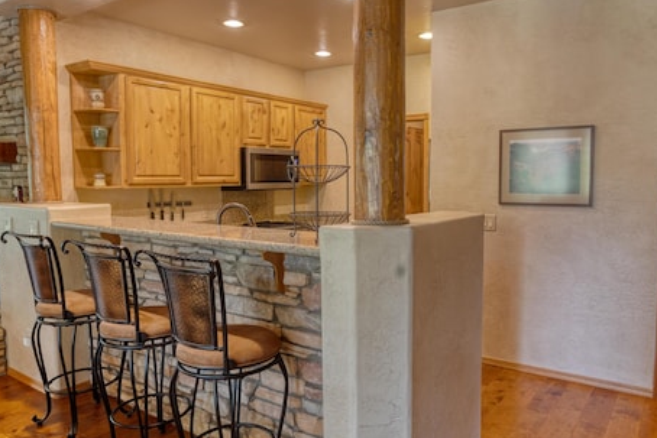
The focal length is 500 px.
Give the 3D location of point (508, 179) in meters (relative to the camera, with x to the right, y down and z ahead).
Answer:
(1.35, -0.29, 3.68)

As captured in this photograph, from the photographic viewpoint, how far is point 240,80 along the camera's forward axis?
5551mm

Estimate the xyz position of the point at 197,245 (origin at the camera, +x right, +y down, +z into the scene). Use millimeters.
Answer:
(-686, 139, 2731)

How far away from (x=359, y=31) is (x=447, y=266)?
1039 mm

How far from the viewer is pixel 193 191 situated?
5245mm

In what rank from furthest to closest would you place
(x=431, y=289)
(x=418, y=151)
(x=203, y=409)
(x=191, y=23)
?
1. (x=418, y=151)
2. (x=191, y=23)
3. (x=203, y=409)
4. (x=431, y=289)

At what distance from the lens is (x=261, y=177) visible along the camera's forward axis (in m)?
5.38

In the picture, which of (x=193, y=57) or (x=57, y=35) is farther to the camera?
(x=193, y=57)

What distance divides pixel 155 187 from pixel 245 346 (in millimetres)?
2791

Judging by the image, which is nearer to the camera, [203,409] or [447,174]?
[203,409]

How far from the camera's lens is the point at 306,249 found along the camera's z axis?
2.03 m

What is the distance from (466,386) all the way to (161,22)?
3860mm

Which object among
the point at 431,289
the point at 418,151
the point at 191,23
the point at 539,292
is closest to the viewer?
the point at 431,289

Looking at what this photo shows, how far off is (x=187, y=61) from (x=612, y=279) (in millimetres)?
4189

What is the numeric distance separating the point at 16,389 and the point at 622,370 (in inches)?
164

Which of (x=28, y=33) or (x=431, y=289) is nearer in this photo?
(x=431, y=289)

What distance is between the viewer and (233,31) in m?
4.66

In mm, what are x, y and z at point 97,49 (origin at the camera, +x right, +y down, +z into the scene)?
(-1896, -1400, 4333)

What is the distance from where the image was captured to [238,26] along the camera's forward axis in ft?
14.8

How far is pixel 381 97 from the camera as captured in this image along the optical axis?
1.91 metres

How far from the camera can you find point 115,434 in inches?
110

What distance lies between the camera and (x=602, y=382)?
11.1ft

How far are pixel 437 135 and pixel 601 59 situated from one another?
1264 millimetres
